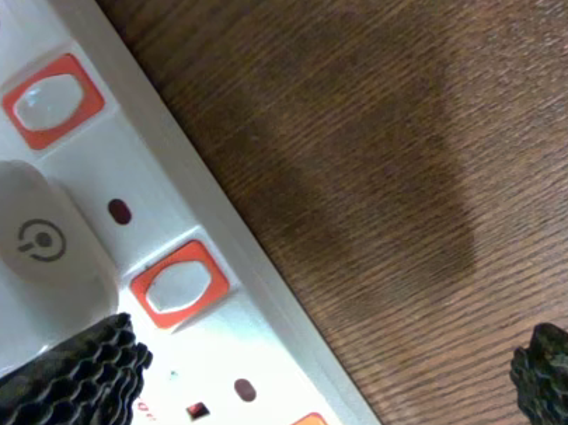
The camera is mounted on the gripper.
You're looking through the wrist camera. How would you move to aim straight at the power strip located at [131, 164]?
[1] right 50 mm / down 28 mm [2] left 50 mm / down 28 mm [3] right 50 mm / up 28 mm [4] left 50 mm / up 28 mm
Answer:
[4]
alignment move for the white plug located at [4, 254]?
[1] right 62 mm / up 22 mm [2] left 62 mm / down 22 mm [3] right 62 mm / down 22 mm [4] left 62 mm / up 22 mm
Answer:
[4]
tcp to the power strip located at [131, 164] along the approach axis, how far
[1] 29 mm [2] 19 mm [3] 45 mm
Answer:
[1]
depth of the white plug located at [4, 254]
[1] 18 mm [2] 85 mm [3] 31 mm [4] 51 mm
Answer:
[2]
